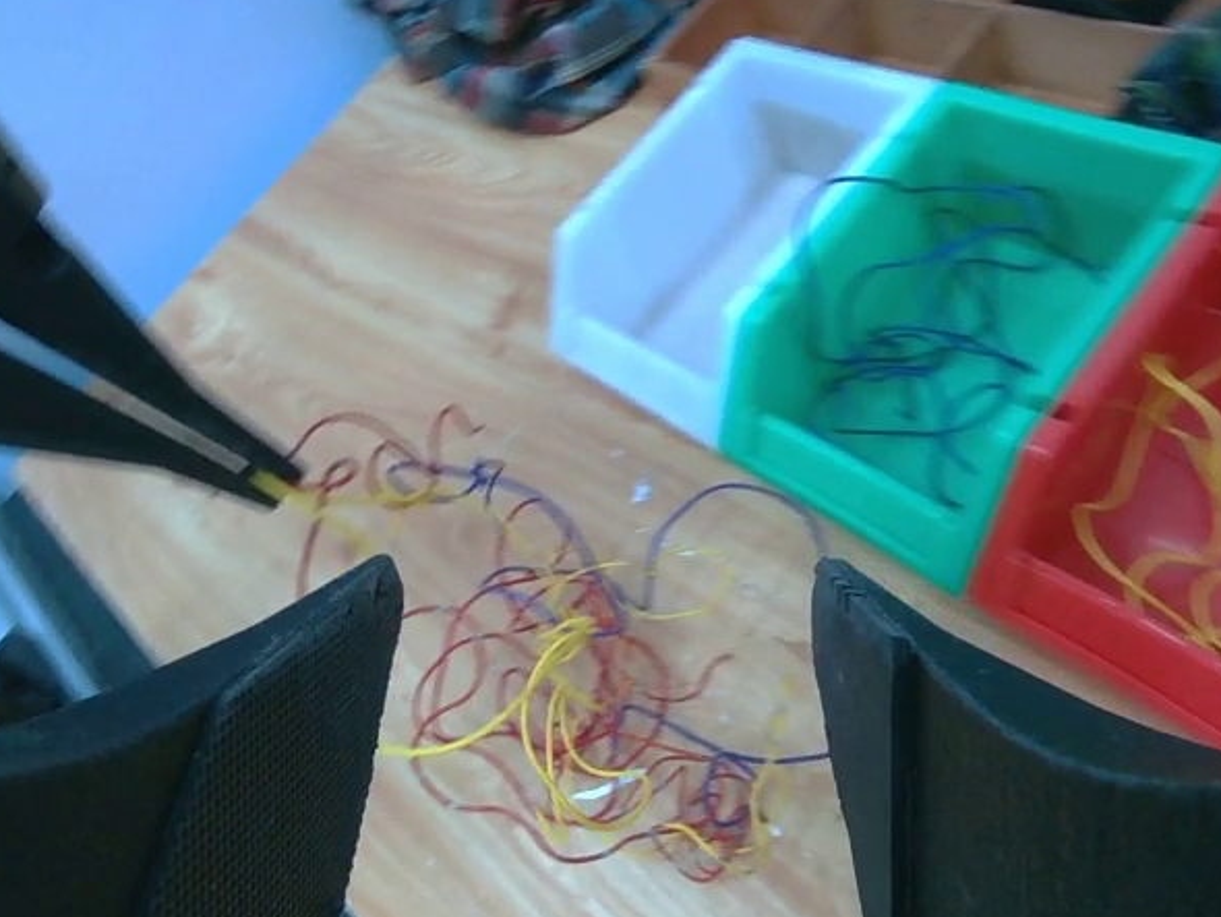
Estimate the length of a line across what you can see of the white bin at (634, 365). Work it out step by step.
Actual size: about 18.6 cm
Opposite edges: (608, 386), (811, 51)
Apparent size = sqrt((811 - 608)^2 + (386 - 51)^2) = 392 px
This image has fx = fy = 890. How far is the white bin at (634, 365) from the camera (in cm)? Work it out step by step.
Depth = focal length * actual size / apparent size = 890 * 18.6 / 392 = 42.2 cm
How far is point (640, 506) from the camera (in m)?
0.430
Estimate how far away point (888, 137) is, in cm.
37.6
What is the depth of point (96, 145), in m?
0.660
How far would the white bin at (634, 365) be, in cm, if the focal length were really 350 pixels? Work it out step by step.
Depth = focal length * actual size / apparent size = 350 * 18.6 / 392 = 16.6 cm
